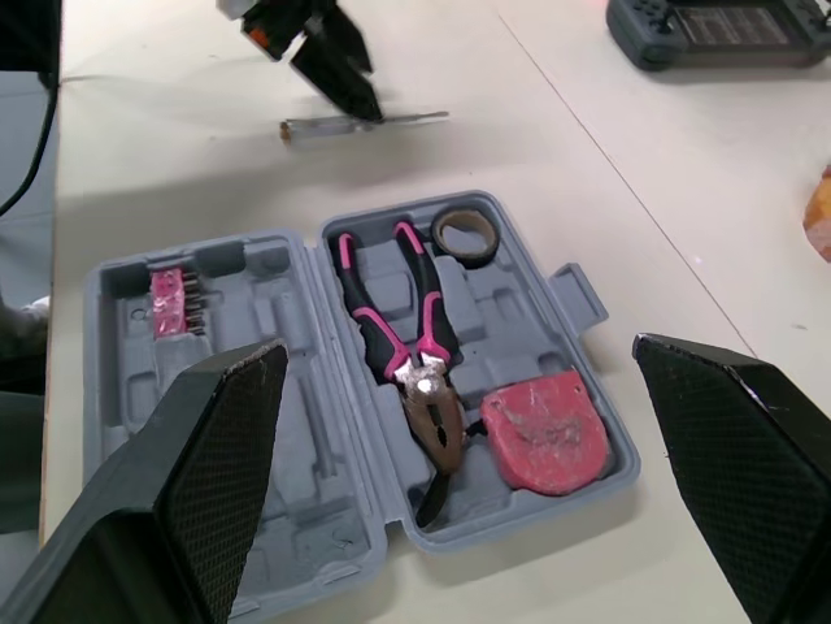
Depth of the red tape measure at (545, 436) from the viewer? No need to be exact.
That's 25 cm.
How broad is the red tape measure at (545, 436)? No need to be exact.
Something like 6 cm.
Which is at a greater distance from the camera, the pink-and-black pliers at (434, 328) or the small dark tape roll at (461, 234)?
The small dark tape roll sits farther back.
